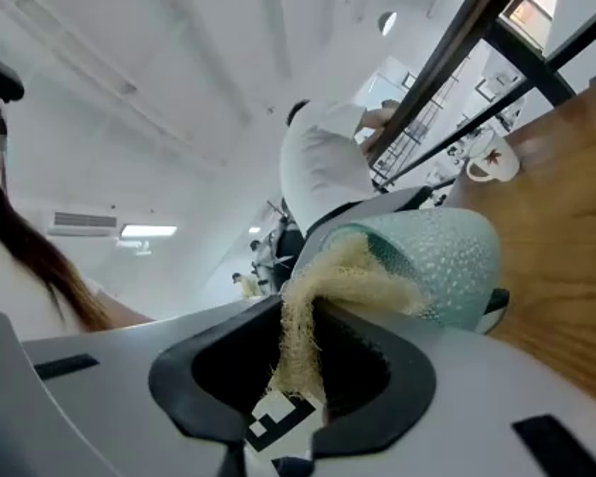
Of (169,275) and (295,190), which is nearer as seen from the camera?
(295,190)

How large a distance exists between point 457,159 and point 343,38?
3233 millimetres

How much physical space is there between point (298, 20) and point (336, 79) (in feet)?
4.232

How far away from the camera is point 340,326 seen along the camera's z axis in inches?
3.37

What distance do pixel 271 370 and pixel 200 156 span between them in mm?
3729

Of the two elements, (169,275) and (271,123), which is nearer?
(271,123)

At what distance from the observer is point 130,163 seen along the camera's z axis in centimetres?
229.3

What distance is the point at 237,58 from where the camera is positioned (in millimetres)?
2297

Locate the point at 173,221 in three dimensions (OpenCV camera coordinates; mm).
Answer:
(-2316, -242, 3695)

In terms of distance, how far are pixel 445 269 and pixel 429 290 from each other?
2.4cm

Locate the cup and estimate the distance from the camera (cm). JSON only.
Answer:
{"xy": [439, 258], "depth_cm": 8.3}

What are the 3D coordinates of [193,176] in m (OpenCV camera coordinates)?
(-1.813, -1.011, 3.360)

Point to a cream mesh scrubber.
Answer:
(303,327)

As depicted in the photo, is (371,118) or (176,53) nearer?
(371,118)

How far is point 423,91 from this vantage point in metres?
0.493

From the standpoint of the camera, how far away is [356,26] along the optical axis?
2.927 meters

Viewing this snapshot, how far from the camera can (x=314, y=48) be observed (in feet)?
10.257

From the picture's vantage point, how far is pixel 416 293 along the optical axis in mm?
101

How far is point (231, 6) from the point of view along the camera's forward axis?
5.304ft
